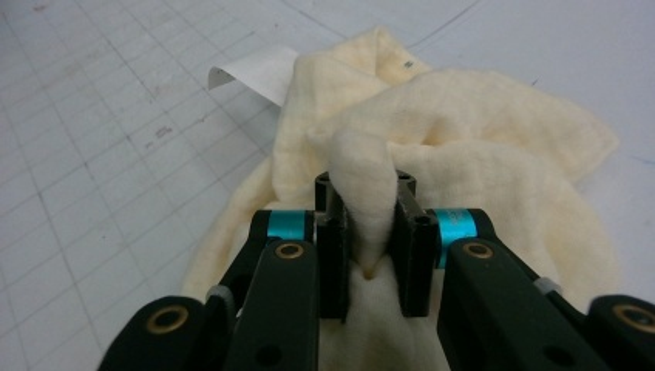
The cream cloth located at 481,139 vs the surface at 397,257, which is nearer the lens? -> The surface at 397,257.
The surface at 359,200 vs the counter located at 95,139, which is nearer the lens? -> The surface at 359,200.
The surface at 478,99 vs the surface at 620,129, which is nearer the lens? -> The surface at 478,99.
